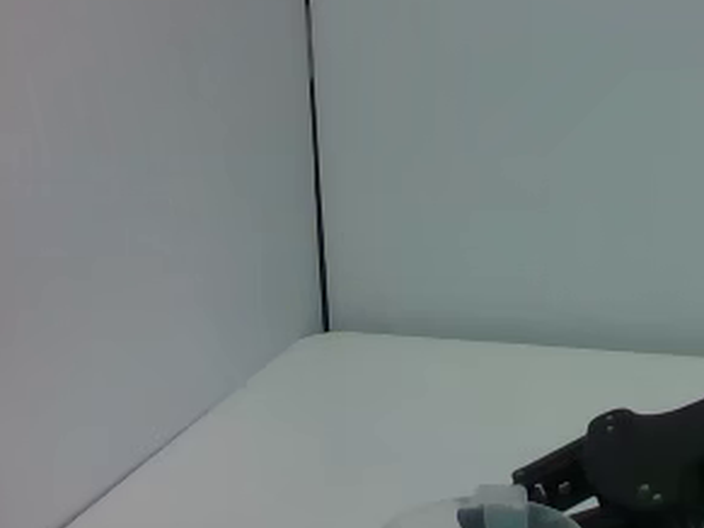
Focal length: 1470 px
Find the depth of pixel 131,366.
Somewhere near 28.7in.

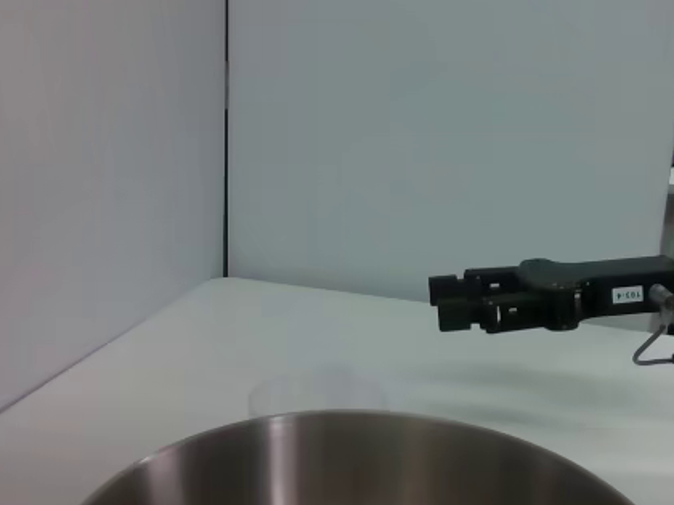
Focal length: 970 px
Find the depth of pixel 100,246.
Somewhere near 28.7in.

